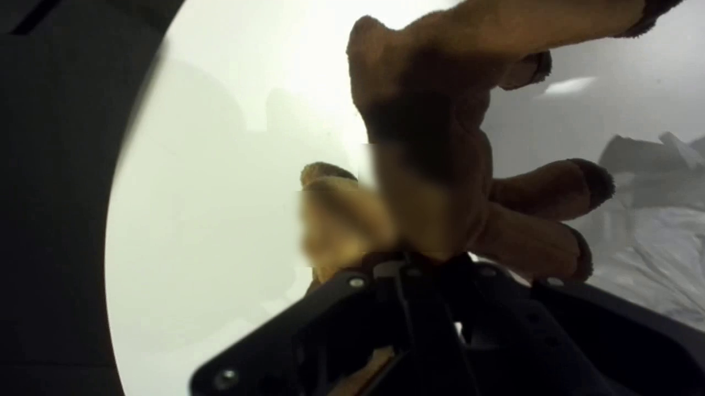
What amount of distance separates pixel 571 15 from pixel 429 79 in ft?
0.135

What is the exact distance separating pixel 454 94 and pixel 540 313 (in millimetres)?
70

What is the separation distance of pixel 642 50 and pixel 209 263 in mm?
411

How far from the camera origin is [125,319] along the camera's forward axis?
45.5 centimetres

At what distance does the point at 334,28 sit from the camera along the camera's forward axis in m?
0.324

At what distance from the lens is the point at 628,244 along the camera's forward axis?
12.51 inches

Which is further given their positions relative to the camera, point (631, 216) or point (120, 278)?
point (120, 278)

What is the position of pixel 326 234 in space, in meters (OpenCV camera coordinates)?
(-0.010, 0.013, 0.151)

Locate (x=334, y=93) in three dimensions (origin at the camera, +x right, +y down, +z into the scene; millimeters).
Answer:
(-16, -90, 339)

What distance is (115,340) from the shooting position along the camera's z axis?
0.467 metres

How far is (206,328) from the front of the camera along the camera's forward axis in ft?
1.424

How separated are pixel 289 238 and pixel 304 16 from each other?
0.195 metres

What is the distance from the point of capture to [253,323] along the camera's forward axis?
418 mm

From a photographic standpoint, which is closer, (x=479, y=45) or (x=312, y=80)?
(x=479, y=45)

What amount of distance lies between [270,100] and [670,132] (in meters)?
0.312

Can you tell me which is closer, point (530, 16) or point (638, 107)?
point (530, 16)

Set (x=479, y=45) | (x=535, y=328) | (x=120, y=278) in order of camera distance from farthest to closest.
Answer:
(x=120, y=278) > (x=479, y=45) > (x=535, y=328)

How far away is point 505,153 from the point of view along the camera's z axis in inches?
12.83

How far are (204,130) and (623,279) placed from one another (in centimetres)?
37.8

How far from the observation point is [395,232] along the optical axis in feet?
0.468

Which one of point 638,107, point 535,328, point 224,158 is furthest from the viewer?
point 224,158

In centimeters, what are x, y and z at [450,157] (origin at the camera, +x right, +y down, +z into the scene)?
(3.2, -1.5, 13.6)

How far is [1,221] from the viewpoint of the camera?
3.162ft
